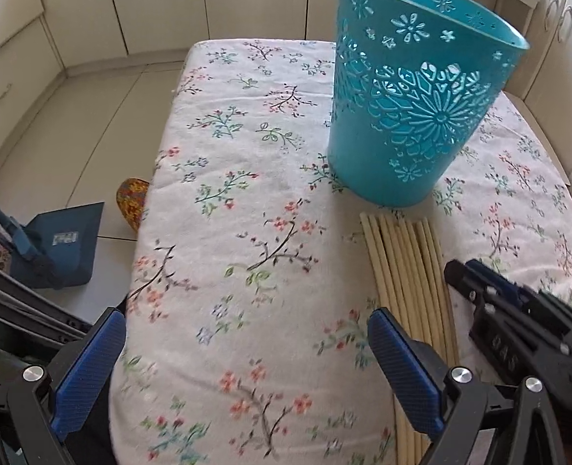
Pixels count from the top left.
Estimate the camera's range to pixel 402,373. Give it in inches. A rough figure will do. Roughly 3 inches
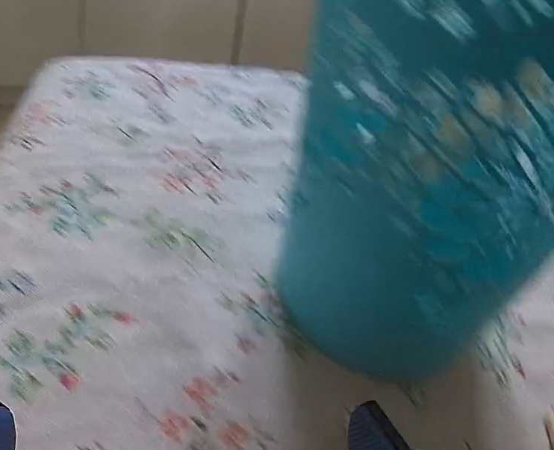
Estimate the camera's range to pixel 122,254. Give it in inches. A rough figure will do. Roughly 7 inches
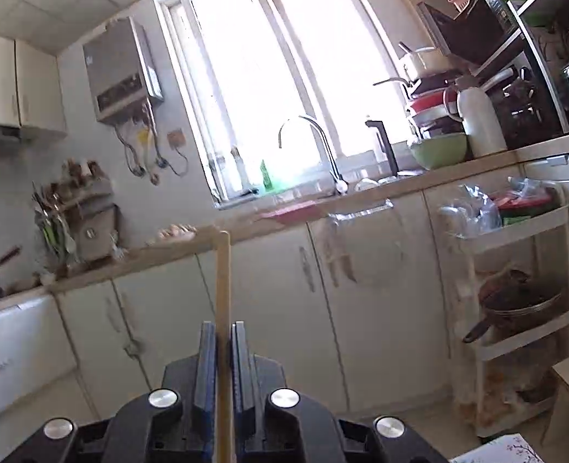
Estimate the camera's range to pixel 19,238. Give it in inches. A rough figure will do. Roughly 61 inches
